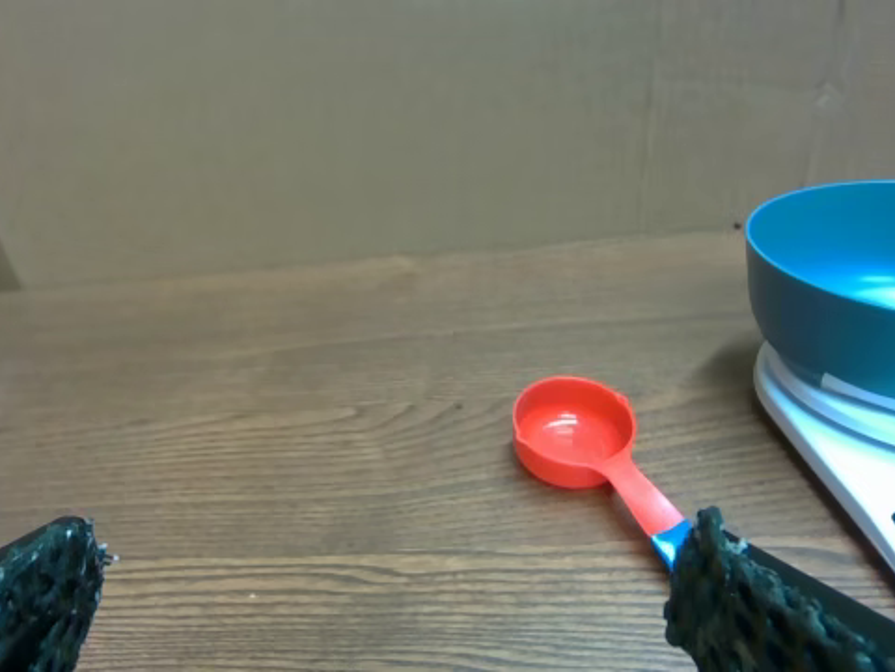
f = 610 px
On a centred gripper, which side is a bumper pad against the blue bowl at column 867, row 251 least needed, left or right?
Answer: Left
A card covers exactly one half of the image, left or right. Which half must it be if the blue bowl at column 867, row 251 is showing?
Answer: Left
